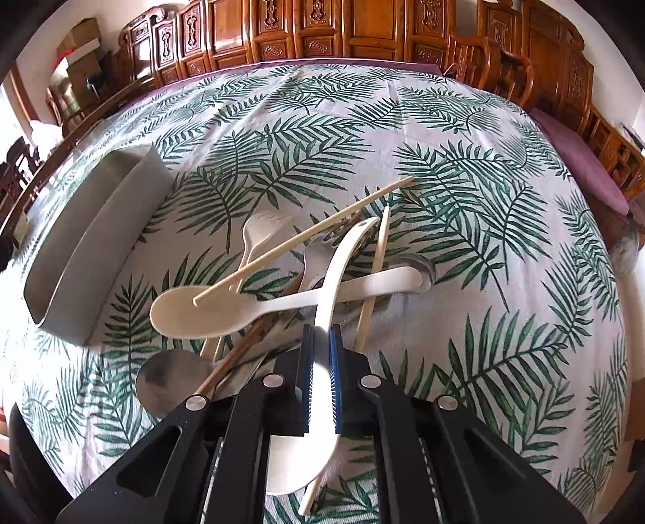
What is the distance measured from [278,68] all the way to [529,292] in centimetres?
57.9

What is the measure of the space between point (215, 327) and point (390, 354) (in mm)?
99

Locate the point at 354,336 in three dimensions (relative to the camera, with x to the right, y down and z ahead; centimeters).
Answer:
(1.9, 3.7, 13.8)

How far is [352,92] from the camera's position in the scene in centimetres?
30.1

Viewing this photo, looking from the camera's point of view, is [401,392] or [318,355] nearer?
[401,392]

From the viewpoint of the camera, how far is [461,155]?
0.22 metres

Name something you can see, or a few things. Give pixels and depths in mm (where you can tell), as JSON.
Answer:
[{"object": "palm-leaf cloth", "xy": [484, 202], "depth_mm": 183}, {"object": "metal spoon", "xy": [169, 379], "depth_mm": 113}, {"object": "pale chopstick", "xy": [302, 237], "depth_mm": 153}, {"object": "white fork", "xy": [258, 230], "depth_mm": 154}, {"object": "grey tray", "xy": [92, 250]}, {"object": "white plastic spoon", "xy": [342, 265], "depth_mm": 130}]

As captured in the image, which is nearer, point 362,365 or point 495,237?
point 362,365

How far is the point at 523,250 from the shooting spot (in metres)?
0.16

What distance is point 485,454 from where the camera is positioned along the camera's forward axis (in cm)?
4.3

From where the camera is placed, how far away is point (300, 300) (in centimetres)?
13.0

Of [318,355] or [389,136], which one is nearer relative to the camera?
[318,355]

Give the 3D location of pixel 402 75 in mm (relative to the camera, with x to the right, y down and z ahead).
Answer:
(159, -384, 352)

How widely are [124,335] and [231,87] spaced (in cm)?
47.4

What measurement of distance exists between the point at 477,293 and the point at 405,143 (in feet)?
0.56

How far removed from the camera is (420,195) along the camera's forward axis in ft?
0.61

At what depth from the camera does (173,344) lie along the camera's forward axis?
0.14m

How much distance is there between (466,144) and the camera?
228 millimetres
